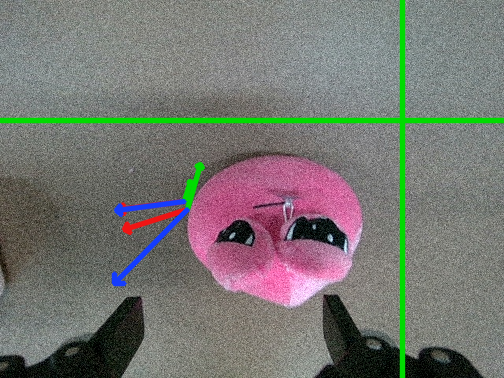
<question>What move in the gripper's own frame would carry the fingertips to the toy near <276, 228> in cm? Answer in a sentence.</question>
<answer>I can touch the toy near <276, 228> with my fingertips by moving 3.0 centimetres to the right, 1.8 centimetres up and 9.1 centimetres forward.</answer>
